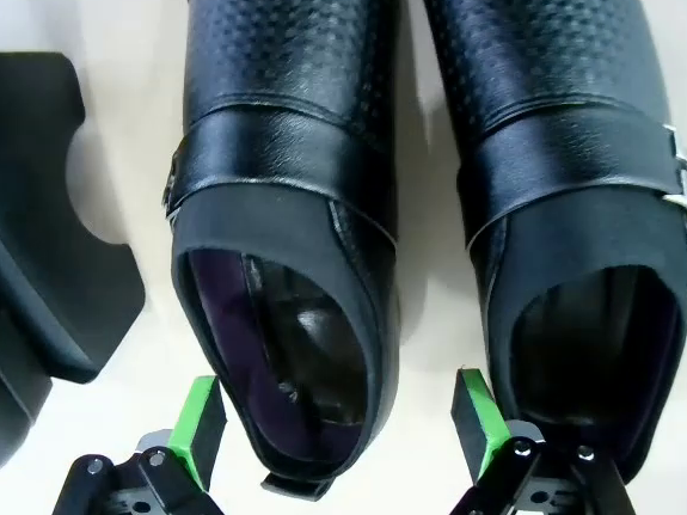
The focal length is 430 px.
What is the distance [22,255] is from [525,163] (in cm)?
21.2

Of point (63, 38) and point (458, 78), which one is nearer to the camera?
point (458, 78)

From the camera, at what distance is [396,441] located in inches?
10.26

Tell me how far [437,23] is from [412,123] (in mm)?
54

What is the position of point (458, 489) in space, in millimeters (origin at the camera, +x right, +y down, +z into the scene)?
(83, 165, 270)

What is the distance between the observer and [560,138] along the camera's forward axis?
9.2cm

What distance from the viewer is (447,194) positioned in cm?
18.5

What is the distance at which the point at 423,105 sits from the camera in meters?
0.17

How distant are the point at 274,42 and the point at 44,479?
754 millimetres

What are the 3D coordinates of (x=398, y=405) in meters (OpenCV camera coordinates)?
(0.033, 0.088, 0.246)

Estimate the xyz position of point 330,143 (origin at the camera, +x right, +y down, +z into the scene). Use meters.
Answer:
(-0.003, -0.030, 0.112)

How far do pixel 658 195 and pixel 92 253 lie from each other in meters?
0.25

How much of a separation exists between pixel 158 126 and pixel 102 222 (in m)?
0.08

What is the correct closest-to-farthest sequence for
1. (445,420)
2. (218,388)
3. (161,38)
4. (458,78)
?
(458,78) < (218,388) < (161,38) < (445,420)

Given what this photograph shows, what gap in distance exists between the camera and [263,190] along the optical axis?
4.14 inches

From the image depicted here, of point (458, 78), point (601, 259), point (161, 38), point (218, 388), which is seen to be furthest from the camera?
point (161, 38)

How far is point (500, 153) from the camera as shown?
10.3cm

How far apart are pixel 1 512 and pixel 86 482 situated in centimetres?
116.1

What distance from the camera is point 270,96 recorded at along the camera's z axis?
11.2 cm

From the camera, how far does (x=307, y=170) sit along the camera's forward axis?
10.7 centimetres

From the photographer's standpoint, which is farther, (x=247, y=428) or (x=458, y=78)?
(x=247, y=428)

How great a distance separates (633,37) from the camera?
9.5 cm

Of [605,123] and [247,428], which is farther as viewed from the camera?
[247,428]
